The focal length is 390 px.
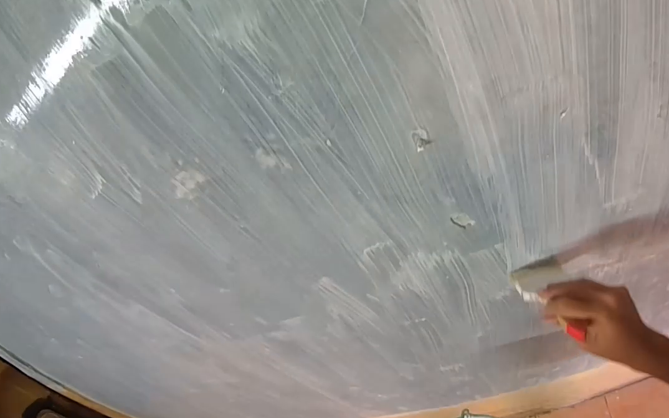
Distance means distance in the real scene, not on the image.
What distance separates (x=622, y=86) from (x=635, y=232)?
27.1 centimetres

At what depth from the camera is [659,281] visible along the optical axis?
0.51m

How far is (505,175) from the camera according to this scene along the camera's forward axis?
36.3 centimetres

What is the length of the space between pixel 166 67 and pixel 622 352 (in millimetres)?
521

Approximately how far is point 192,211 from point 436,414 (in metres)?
1.05

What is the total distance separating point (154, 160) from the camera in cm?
36.9

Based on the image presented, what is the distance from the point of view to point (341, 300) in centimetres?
54.5

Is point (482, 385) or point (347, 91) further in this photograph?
point (482, 385)

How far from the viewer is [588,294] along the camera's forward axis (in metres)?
0.33

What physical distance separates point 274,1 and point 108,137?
0.23 meters

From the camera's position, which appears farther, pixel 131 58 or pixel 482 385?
pixel 482 385

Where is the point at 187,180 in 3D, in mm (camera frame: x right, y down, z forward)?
(-157, -30, 385)

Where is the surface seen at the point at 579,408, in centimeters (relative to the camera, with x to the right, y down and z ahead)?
(93.5, 81.5, 114.5)

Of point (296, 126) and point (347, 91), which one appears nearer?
point (347, 91)

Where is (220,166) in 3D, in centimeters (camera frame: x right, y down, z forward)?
(-11.6, -4.2, 37.2)

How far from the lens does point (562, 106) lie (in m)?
0.30

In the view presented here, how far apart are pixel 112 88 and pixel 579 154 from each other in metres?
0.47

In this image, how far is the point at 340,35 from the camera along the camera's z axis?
0.27 m

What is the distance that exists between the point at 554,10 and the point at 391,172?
8.37 inches

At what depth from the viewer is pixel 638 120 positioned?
0.950 ft

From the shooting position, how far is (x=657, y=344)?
273 millimetres
